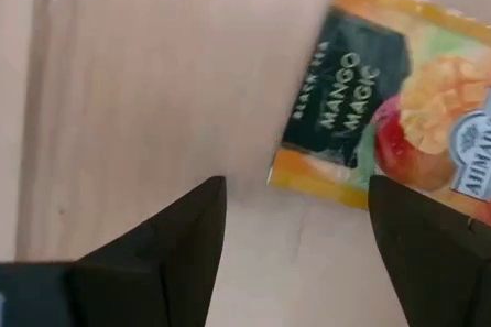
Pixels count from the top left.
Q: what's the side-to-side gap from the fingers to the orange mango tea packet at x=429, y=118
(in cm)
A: 4.0 cm right
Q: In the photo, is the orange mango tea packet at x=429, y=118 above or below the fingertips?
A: Above
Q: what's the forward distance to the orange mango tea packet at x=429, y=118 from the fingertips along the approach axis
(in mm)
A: Approximately 8 mm
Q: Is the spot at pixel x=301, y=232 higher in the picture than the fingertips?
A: No
